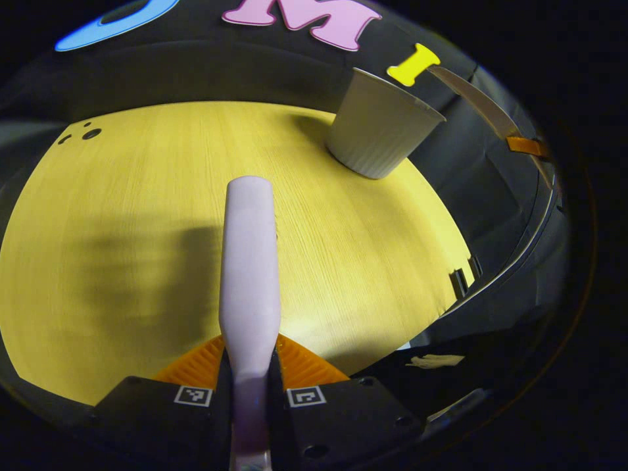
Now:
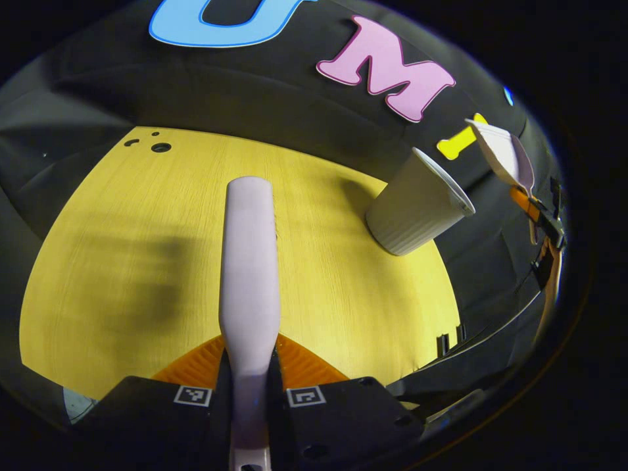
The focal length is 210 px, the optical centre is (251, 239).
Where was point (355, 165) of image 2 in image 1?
[300, 102]
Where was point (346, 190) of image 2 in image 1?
[298, 125]
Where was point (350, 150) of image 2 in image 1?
[292, 89]
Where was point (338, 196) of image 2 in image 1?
[292, 133]
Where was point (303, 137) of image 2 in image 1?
[236, 86]
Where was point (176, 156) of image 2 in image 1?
[108, 139]
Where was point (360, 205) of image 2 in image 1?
[318, 135]
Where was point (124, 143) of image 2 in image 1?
[58, 142]
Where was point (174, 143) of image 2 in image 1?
[104, 126]
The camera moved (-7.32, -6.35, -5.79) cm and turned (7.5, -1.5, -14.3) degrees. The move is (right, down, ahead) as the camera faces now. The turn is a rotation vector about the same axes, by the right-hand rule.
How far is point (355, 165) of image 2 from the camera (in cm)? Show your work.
Match in image 1: (300, 102)
Lens distortion: too large to triangulate
Estimated depth ≈ 61.9 cm
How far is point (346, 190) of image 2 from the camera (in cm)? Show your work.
Match in image 1: (298, 125)
Lens distortion: too large to triangulate
Estimated depth ≈ 56.0 cm
